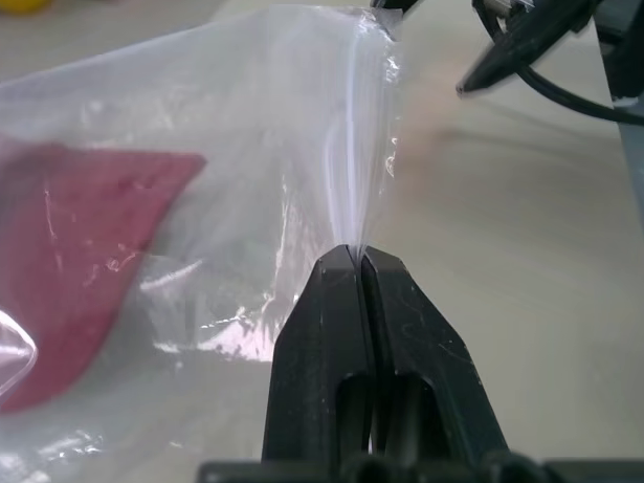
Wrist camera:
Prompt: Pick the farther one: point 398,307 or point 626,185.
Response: Point 626,185.

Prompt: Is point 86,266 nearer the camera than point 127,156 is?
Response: Yes.

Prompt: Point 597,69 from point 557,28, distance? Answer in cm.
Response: About 19.2 centimeters.

